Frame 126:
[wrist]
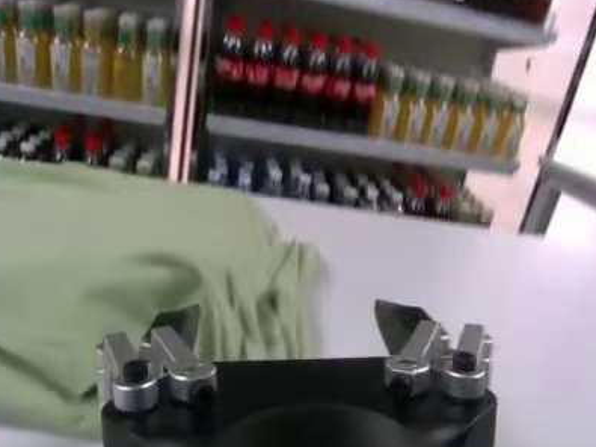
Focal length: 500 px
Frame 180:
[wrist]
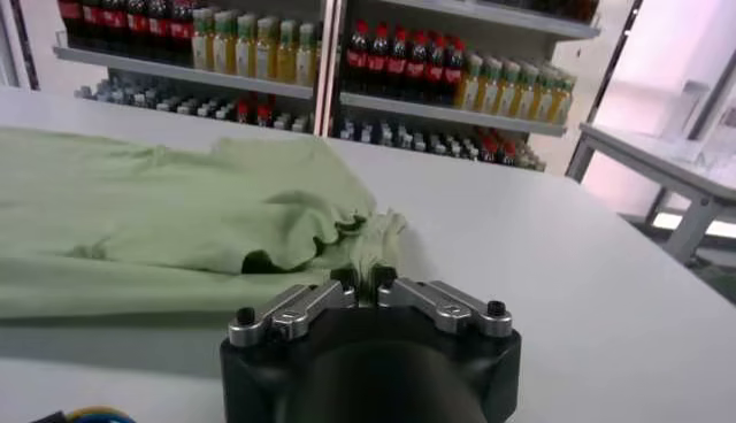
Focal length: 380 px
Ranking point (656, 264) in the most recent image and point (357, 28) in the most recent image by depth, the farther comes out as point (357, 28) in the most recent image.
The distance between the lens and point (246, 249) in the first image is 0.390 meters.
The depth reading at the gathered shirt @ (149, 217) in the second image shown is 0.339 meters.
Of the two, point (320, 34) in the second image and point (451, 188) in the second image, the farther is point (320, 34) in the second image.
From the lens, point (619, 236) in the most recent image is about 0.480 meters away.
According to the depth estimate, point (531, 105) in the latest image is 1.454 meters from the camera.
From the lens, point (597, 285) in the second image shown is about 0.371 meters away.
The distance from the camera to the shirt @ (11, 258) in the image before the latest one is 0.319 meters.
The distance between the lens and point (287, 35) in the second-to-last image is 1.298 meters.
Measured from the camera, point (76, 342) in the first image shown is 0.258 meters away.
